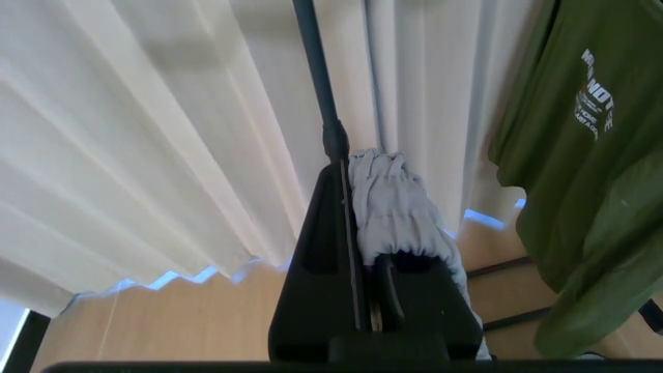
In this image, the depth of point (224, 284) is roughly 1.231m.
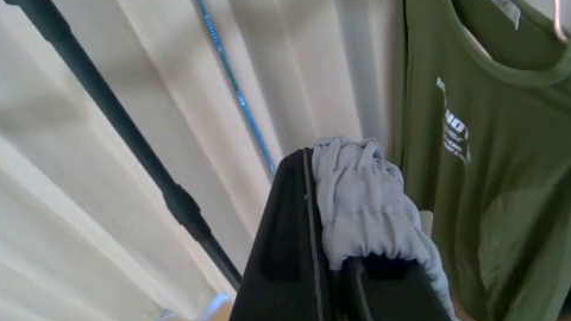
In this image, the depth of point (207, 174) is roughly 0.746m.
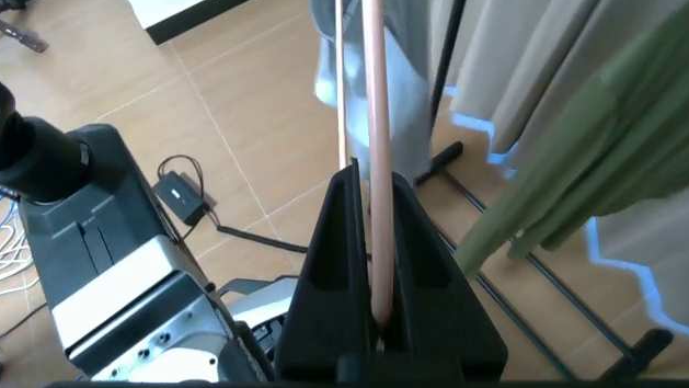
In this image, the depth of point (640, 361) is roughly 0.886m.
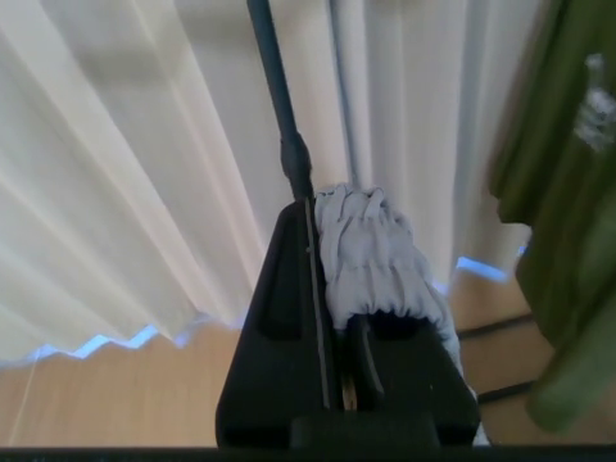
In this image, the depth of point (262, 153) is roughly 0.720m.
